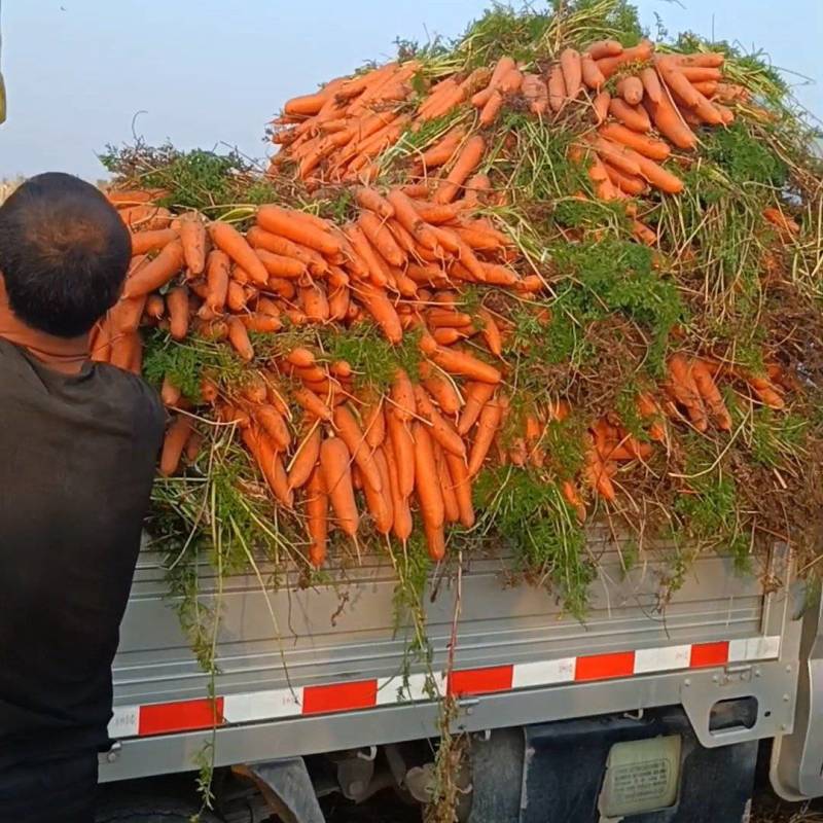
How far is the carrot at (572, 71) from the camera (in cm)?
371.3
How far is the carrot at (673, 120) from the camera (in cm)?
365.6
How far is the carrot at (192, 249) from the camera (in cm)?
275.2
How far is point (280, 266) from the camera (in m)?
2.795
